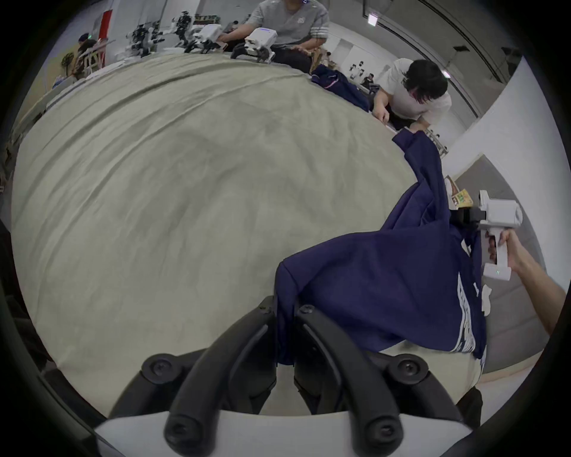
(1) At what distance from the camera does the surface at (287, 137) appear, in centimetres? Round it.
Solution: roughly 20 cm
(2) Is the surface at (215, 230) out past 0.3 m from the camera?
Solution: nope
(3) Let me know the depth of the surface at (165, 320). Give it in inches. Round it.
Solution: roughly 3 in
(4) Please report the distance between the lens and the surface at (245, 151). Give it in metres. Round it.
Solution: roughly 0.16 m
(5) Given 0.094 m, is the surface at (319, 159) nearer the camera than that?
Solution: nope
